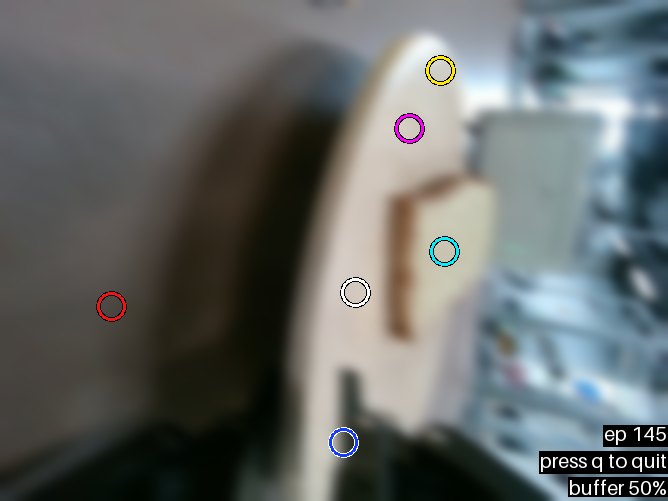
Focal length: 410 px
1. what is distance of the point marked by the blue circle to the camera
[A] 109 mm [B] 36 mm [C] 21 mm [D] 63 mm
A
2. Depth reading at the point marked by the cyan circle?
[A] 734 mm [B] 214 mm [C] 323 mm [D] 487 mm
C
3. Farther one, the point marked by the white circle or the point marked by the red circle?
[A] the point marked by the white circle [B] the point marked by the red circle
A
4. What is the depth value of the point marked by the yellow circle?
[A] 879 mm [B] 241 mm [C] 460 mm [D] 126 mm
B
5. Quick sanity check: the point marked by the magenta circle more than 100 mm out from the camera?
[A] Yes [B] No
A
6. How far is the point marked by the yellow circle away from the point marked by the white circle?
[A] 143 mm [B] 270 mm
A
